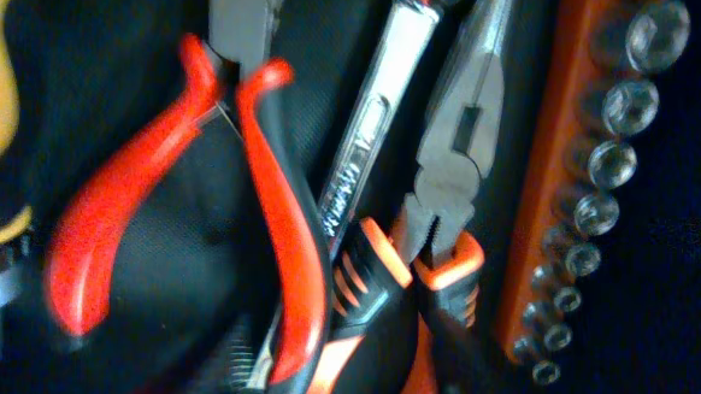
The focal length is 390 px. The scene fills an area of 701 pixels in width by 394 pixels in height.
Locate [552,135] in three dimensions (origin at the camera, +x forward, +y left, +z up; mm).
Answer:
(100, -51, 16)

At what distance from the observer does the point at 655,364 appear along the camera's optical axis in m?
0.098

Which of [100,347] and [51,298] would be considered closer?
[51,298]

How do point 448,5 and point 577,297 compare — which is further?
point 577,297

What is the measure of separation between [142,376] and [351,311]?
0.072m

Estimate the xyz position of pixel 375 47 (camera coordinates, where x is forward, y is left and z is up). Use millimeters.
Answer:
(91, -6, 35)

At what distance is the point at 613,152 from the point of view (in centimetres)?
9.6

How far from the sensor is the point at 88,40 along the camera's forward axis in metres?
0.083

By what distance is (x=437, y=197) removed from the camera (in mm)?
97

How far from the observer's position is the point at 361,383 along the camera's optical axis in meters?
0.130

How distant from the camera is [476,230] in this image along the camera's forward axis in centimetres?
11.3

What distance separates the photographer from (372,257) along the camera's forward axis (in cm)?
9.7

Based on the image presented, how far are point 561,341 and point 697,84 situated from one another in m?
0.075

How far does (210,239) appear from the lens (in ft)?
0.344

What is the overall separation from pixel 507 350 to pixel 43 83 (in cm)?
14.1

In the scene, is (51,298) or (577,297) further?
(577,297)

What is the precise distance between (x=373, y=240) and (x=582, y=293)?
6.4 centimetres

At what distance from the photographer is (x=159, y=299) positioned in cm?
11.0

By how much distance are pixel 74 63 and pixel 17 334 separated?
78 mm

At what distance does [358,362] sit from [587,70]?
0.104m

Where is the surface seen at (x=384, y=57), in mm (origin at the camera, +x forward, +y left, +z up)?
(90, -8, 32)
